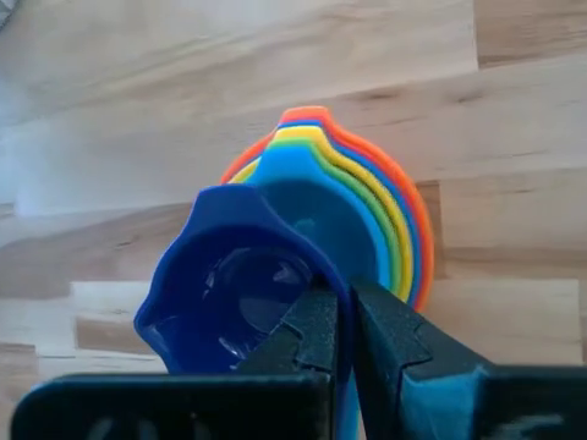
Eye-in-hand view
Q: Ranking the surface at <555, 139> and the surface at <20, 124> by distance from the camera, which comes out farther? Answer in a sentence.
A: Given the surface at <555, 139> and the surface at <20, 124>, the farther one from the lens is the surface at <20, 124>.
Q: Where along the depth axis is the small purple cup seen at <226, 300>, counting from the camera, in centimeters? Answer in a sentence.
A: The distance between the lens and the small purple cup seen at <226, 300> is 11.8 cm.
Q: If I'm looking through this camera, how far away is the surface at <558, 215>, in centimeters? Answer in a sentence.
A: In this image, the depth of the surface at <558, 215> is roughly 15.5 cm.
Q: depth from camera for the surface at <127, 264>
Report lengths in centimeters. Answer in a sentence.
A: As far as I can tell, the surface at <127, 264> is 24.2 cm from the camera.
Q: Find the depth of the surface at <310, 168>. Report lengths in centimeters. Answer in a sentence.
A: The camera sees the surface at <310, 168> at a depth of 11.9 cm.
